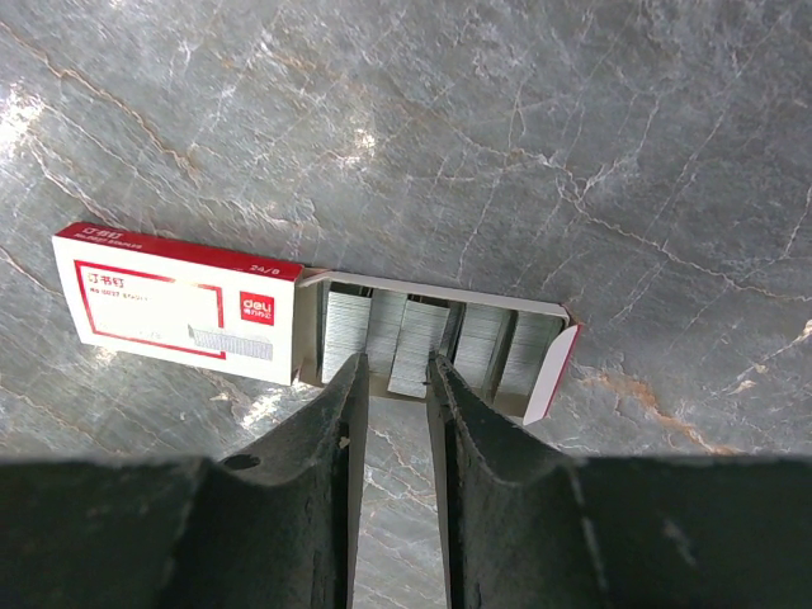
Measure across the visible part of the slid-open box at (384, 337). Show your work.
True size ~ 15.0 cm
Edge pixels: (62, 282), (564, 369)
Size in the image = sqrt((564 - 62)**2 + (369 - 282)**2) = 509 px
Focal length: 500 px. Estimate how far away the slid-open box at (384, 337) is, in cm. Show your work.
Depth = focal length * true size / size in the image = 500 * 15.0 / 509 = 14.7 cm
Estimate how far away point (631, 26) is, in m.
0.10
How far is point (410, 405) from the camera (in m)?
0.17
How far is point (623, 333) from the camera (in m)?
0.14
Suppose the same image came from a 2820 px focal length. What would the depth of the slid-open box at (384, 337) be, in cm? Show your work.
Depth = focal length * true size / size in the image = 2820 * 15.0 / 509 = 83.1 cm
